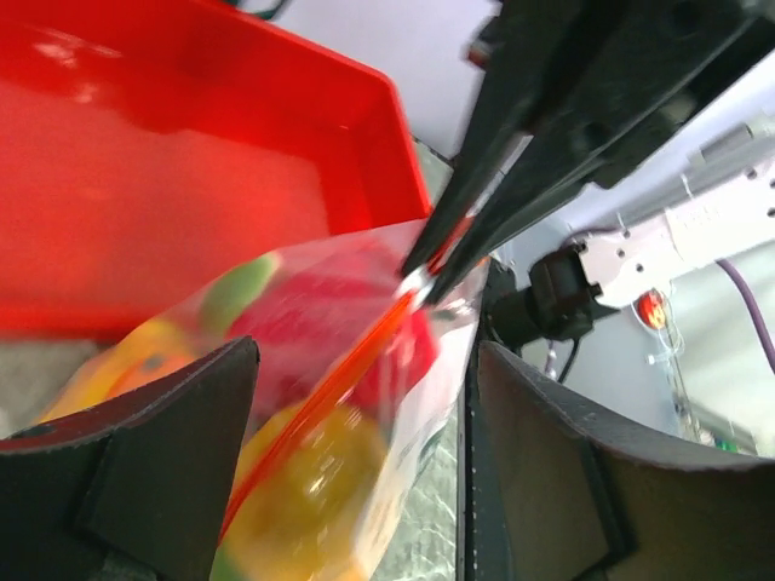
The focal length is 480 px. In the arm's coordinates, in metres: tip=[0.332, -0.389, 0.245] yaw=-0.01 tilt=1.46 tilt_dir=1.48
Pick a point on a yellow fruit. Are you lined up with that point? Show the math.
Yellow fruit: at (292, 529)
Going straight down, the gripper lands at: (345, 363)
Error right in the image ≈ -0.004 m
Error up in the image ≈ -0.049 m
Image right, in the arm's axes = (cos(yaw), sin(yaw)) = (cos(-0.01), sin(-0.01)) = (1.000, -0.010)
Image up, in the arm's axes = (-sin(yaw), cos(yaw)) = (0.010, 1.000)
Move = error right * image right + error up * image up = -0.004 * (1.000, -0.010) + (-0.049) * (0.010, 1.000) = (-0.004, -0.049) m
New position = tip + move = (0.332, -0.389) + (-0.004, -0.049) = (0.328, -0.438) m
Length of the move = sqrt((-0.004)^2 + (-0.049)^2) = 0.049 m
Lined up (within 0.02 m)? 0.049 >= 0.02, so no
